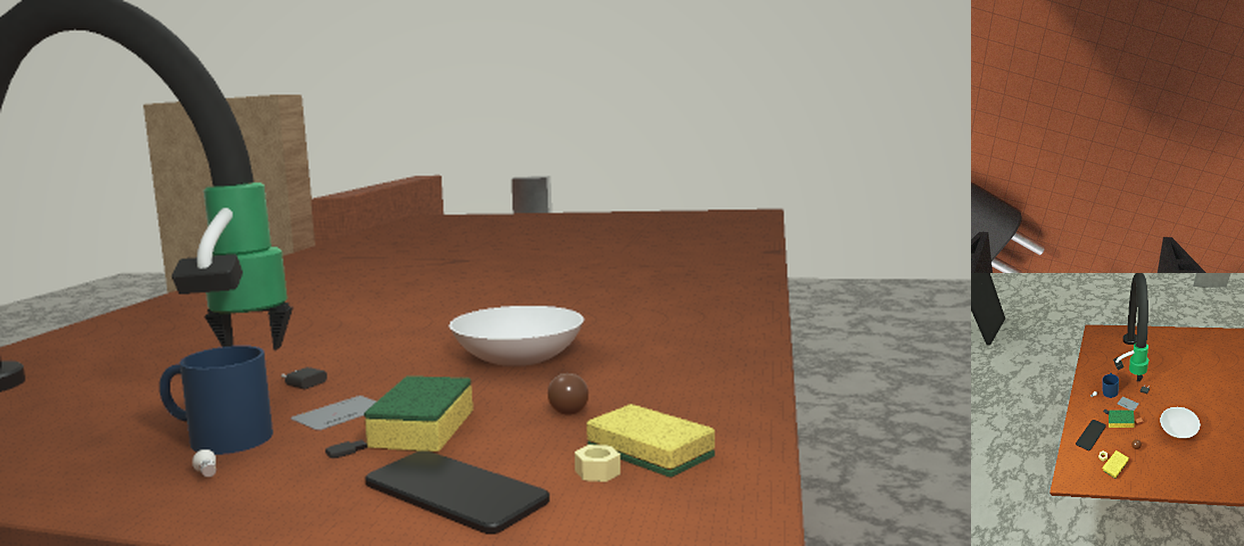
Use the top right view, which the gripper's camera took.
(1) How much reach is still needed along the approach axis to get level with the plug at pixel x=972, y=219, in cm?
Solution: 3.6 cm
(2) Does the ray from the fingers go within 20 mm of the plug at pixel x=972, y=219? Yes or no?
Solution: No
